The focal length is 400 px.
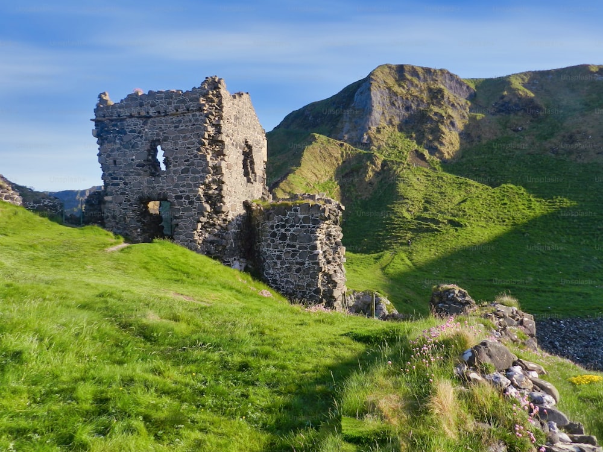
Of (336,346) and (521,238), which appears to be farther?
(521,238)

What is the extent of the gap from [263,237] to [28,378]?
14.1m

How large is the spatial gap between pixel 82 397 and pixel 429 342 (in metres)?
5.50

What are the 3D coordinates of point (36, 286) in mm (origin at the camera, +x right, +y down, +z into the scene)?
(-6171, 1411, 9297)

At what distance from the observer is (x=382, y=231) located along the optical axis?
54.8 m

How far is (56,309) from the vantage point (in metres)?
7.81

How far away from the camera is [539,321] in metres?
28.6

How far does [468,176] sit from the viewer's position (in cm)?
7456

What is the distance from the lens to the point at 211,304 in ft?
38.5

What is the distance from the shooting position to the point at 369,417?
17.4 feet

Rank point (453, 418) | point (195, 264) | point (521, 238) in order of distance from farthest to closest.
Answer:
point (521, 238) > point (195, 264) > point (453, 418)

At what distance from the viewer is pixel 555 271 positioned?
4184cm

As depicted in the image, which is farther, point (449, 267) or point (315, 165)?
point (315, 165)

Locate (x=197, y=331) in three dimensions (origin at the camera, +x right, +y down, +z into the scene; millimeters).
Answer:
(-2218, 2244, 8516)

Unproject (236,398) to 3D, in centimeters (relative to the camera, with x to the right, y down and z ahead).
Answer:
(-100, 263, 610)

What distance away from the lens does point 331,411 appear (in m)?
5.78

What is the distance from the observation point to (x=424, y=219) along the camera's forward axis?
56.9 meters

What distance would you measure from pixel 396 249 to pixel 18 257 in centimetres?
4129

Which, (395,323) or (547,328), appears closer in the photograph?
(395,323)

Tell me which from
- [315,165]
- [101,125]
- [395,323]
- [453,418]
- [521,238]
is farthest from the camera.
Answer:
[315,165]

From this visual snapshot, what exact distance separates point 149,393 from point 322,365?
3.17 metres

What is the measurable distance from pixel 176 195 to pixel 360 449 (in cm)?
1603

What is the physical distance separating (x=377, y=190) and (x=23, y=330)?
6618 centimetres
